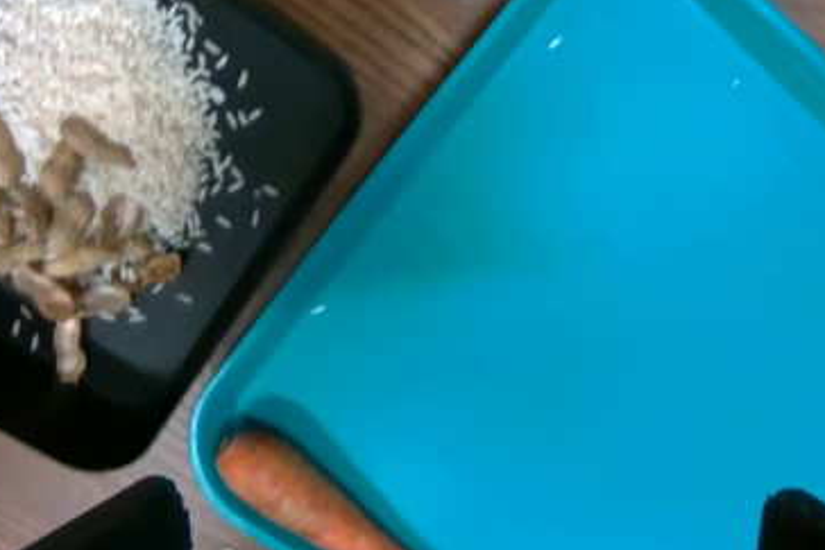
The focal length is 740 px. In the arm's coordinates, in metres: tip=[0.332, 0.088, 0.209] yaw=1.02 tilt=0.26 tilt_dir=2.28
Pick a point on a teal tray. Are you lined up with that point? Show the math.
Teal tray: at (658, 302)
Going straight down, the gripper lands at: (432, 231)
Offset right in the picture ≈ 0.097 m
Offset up in the picture ≈ -0.031 m
Picture right, in the arm's axes = (cos(yaw), sin(yaw)) = (cos(1.02), sin(1.02)) = (0.523, 0.852)
Picture up, in the arm's axes = (-sin(yaw), cos(yaw)) = (-0.852, 0.523)
Move = offset right × picture right + offset up × picture up = 0.097 × (0.523, 0.852) + (-0.031) × (-0.852, 0.523) = (0.077, 0.066) m
Goal = tip + move = (0.332, 0.088) + (0.077, 0.066) = (0.409, 0.154) m
Length of the move = √(0.077² + 0.066²) = 0.101 m
Lined up (within 0.02 m)? 0.101 ≥ 0.02, so no
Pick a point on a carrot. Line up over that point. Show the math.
Carrot: at (270, 474)
Going straight down, the gripper lands at: (432, 231)
Offset right in the picture ≈ -0.065 m
Offset up in the picture ≈ -0.094 m
Picture right, in the arm's axes = (cos(yaw), sin(yaw)) = (cos(1.02), sin(1.02)) = (0.523, 0.852)
Picture up, in the arm's axes = (-sin(yaw), cos(yaw)) = (-0.852, 0.523)
Move = offset right × picture right + offset up × picture up = -0.065 × (0.523, 0.852) + (-0.094) × (-0.852, 0.523) = (0.046, -0.105) m
Goal = tip + move = (0.332, 0.088) + (0.046, -0.105) = (0.378, -0.017) m
Length of the move = √(0.046² + (-0.105)²) = 0.115 m
Lined up before moving (within 0.02 m)? 0.115 ≥ 0.02, so no
